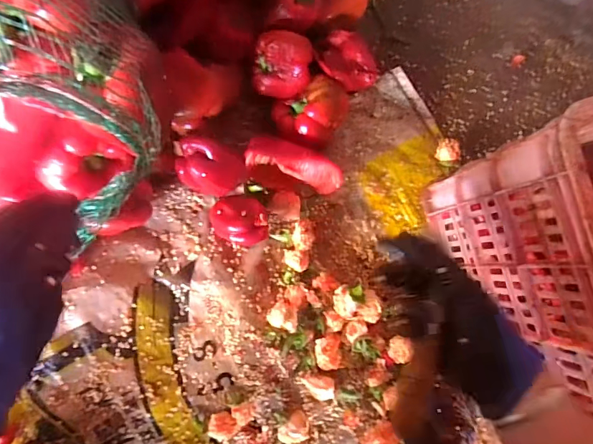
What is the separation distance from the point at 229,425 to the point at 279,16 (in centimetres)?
53.5

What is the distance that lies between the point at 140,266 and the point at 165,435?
21.9 centimetres

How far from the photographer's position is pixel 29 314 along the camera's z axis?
257 millimetres

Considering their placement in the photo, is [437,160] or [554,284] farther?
[437,160]

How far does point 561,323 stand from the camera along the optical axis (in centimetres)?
41.2

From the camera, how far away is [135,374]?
530 mm

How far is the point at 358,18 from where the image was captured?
2.058 ft

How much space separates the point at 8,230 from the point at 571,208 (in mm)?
424

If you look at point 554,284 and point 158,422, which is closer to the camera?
point 554,284

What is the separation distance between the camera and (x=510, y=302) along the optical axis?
482 mm

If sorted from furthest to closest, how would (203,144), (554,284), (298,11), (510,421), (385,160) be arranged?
(385,160) → (298,11) → (203,144) → (554,284) → (510,421)

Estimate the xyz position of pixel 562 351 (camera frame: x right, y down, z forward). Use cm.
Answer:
(26.8, 13.0, 41.7)

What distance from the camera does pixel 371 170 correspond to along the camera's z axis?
618mm

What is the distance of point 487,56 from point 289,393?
605 millimetres

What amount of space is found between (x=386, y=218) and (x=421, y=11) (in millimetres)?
341

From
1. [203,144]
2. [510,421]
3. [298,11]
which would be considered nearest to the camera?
[510,421]

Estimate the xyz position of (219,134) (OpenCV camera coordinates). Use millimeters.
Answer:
(-110, -123, 585)

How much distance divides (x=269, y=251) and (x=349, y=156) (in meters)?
0.184

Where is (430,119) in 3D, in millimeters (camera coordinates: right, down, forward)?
(205, -157, 632)

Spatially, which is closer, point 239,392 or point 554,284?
point 554,284

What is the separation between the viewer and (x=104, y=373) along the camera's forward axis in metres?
0.524

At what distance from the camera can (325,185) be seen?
21.71 inches

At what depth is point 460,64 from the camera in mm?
664
